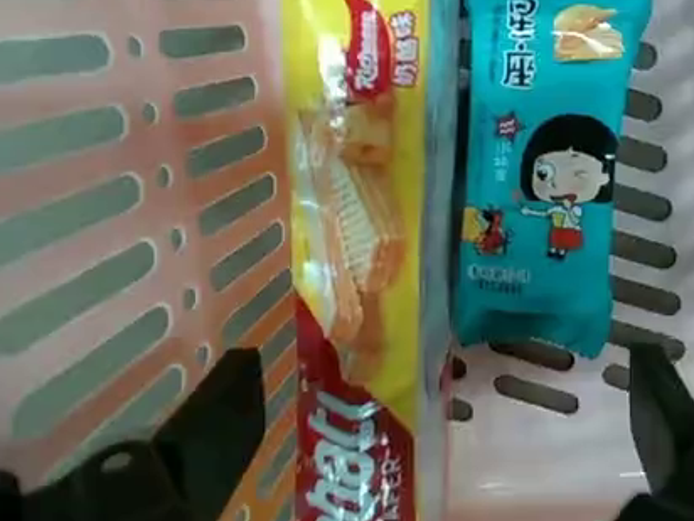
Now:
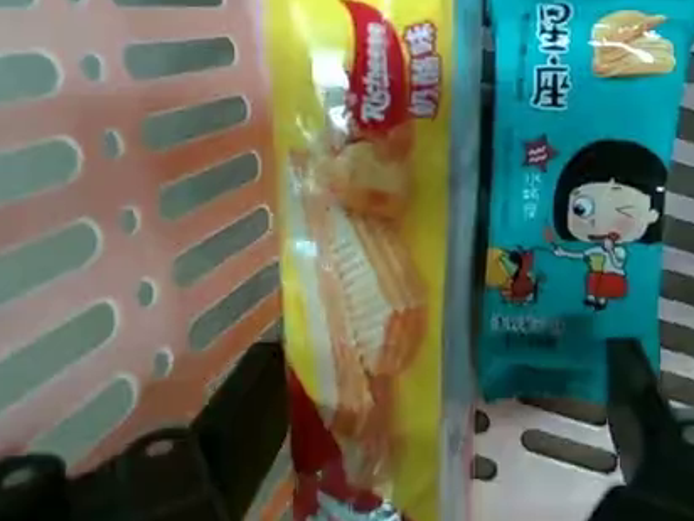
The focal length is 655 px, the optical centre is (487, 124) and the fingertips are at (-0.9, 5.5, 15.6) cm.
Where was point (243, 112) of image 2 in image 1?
[252, 91]
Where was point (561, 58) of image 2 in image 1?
[527, 44]
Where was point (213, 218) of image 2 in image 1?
[229, 180]
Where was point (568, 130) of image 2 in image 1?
[533, 106]
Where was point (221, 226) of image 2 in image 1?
[236, 188]
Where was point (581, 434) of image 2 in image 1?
[547, 378]
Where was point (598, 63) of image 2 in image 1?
[559, 49]
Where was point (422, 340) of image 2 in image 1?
[403, 264]
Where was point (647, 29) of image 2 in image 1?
[601, 21]
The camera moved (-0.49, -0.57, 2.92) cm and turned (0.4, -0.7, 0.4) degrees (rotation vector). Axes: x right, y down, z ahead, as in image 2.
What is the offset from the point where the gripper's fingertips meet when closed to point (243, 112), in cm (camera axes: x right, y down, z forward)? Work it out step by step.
Same point in image 1: (252, 91)
Lens distortion: small
With the camera's turn undone = (252, 91) rotated by (-0.4, 0.7, -0.4) degrees = (261, 97)
Shift in x = 261 - 243 = 18 px
Pixels from centre = 261 - 487 = -226 px
Depth = (focal length * move right - pixels from centre * move ahead) / shift = (655 * (-0.49) - (-226) * 2.92) / 18 = (-320.95 - (-659.92)) / 18 = 338.97 / 18 = 18.8 cm
Right of the camera = (x - centre x) * depth / focal length = (243 - 487) * 18.8 / 655 = -7.0 cm
Down from the camera = (y - centre y) * depth / focal length = (112 - 124) * 18.8 / 655 = -0.3 cm
From the fingertips = (right, down, depth) - fingertips = (-7.0, -0.3, 18.8) - (-0.9, 5.5, 15.6) = (-6.1, -5.8, 3.2) cm
Is that point where the fingertips would close? no
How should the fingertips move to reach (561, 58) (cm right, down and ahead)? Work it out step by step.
Same point in image 1: (527, 44)
Lens distortion: small
With the camera's turn undone = (527, 44) rotated by (-0.4, 0.7, -0.4) degrees = (534, 48)
Shift in x = 534 - 561 = -27 px
Pixels from centre = 534 - 487 = 47 px
Depth = (focal length * move right - pixels from centre * move ahead) / shift = (655 * (-0.49) - 47 * 2.92) / (-27) = (-320.95 - 137.24) / (-27) = -458.19 / (-27) = 17.0 cm
Right of the camera = (x - centre x) * depth / focal length = (561 - 487) * 17.0 / 655 = 1.9 cm
Down from the camera = (y - centre y) * depth / focal length = (58 - 124) * 17.0 / 655 = -1.7 cm
From the fingertips = (right, down, depth) - fingertips = (1.9, -1.7, 17.0) - (-0.9, 5.5, 15.6) = (2.8, -7.2, 1.4) cm
Is that point where the fingertips would close? no
